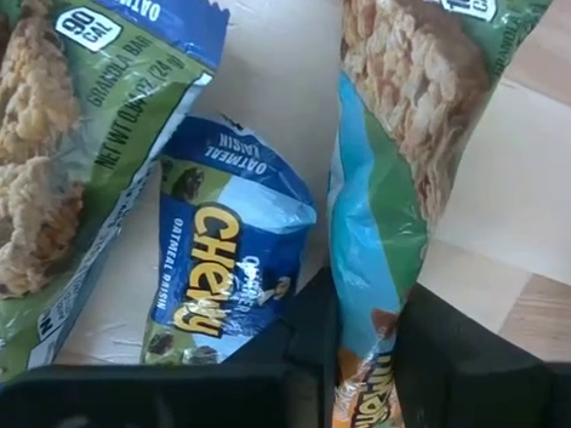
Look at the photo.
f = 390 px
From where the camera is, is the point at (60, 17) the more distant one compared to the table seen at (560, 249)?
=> no
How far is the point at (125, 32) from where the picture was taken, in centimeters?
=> 7.5cm
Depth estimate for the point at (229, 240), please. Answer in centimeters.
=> 8.6cm
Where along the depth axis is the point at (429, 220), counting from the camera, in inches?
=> 2.8in
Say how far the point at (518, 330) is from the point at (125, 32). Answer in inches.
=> 5.2in
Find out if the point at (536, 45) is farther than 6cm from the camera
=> yes
